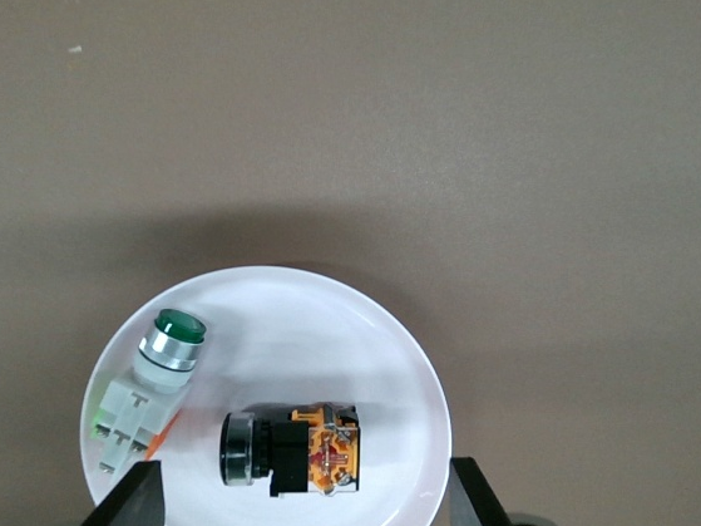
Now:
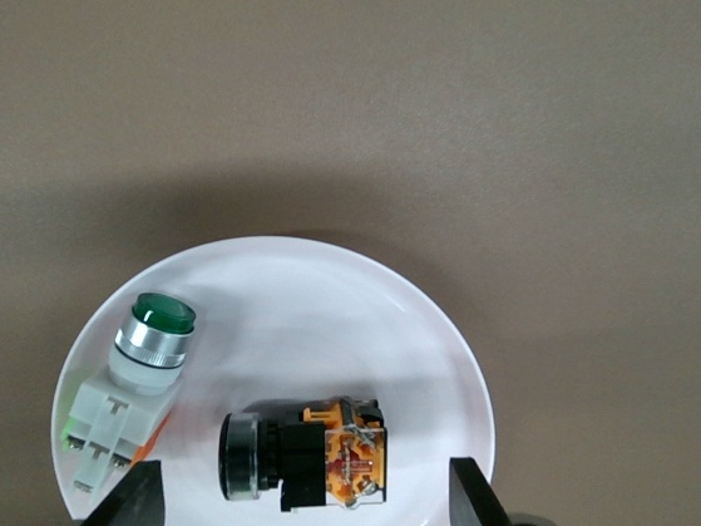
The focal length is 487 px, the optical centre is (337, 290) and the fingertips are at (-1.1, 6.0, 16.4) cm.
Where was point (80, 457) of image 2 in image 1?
[106, 443]
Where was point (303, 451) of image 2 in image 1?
[290, 445]
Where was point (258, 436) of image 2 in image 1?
[253, 432]
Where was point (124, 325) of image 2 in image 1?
[148, 334]
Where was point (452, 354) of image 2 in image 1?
[417, 369]
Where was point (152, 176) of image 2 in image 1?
[175, 213]
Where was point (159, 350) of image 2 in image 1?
[176, 356]
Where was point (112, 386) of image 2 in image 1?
[135, 384]
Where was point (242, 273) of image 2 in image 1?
[246, 295]
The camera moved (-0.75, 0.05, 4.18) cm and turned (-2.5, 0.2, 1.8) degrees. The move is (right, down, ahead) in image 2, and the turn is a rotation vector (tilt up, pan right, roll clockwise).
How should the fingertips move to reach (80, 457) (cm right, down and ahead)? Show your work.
In image 1: (106, 443)
Lens distortion: small
With the camera's turn undone = (106, 443) rotated by (2.5, -0.2, -1.8) degrees = (111, 427)
Parallax in x = 111 - 80 = 31 px
Pixels from centre = 111 - 337 = -226 px
Depth = (focal length * move right - pixels from centre * move ahead) / parallax = (487 * (-0.75) - (-226) * 4.18) / 31 = (-365.25 - (-944.68)) / 31 = 579.43 / 31 = 18.7 cm
Right of the camera ~ -10.0 cm
Down from the camera ~ 6.5 cm
Offset = (right, down, depth) - fingertips = (-10.0, 6.5, 18.7) - (-1.1, 6.0, 16.4) = (-8.9, 0.5, 2.3) cm
Between the fingers? no
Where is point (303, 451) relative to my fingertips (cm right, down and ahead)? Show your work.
In image 1: (290, 445)
Lens distortion: small
With the camera's turn undone = (290, 445) rotated by (2.5, -0.2, -1.8) degrees = (293, 423)
Parallax in y = 423 - 451 = -28 px
Pixels from centre = 423 - 290 = 133 px
Depth = (focal length * move down - pixels from centre * move ahead) / parallax = (487 * 0.05 - 133 * 4.18) / (-28) = (24.35 - 555.94) / (-28) = -531.59 / (-28) = 19.0 cm
Right of the camera = (x - centre x) * depth / focal length = (303 - 337) * 19.0 / 487 = -1.3 cm
Down from the camera = (y - centre y) * depth / focal length = (451 - 290) * 19.0 / 487 = 6.3 cm
Offset = (right, down, depth) - fingertips = (-1.3, 6.3, 19.0) - (-1.1, 6.0, 16.4) = (-0.2, 0.3, 2.6) cm
Between the fingers? no
